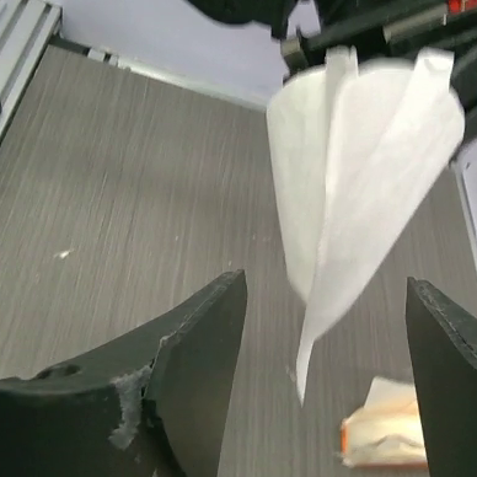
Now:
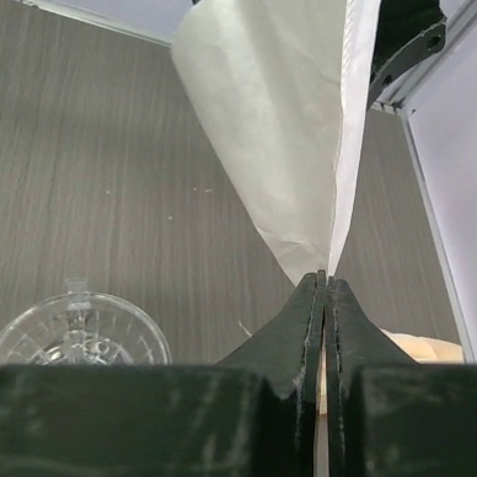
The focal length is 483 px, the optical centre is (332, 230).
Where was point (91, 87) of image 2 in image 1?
[169, 141]
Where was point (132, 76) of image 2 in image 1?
[205, 131]
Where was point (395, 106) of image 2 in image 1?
[451, 159]
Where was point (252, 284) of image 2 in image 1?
[301, 331]
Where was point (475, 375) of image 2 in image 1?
on the gripper
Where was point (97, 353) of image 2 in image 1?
hidden
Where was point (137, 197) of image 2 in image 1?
[201, 243]
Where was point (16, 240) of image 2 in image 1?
[96, 279]
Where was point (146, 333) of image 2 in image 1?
hidden
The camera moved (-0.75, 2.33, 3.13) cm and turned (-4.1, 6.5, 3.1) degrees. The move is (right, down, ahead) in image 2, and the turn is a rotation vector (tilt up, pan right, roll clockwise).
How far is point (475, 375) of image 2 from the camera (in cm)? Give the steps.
Match in image 1: it moves with the camera, so can't triangulate
Estimated depth ~ 3.4 cm
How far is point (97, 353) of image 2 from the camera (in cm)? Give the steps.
Match in image 1: hidden, so can't triangulate
Estimated depth ~ 33.5 cm
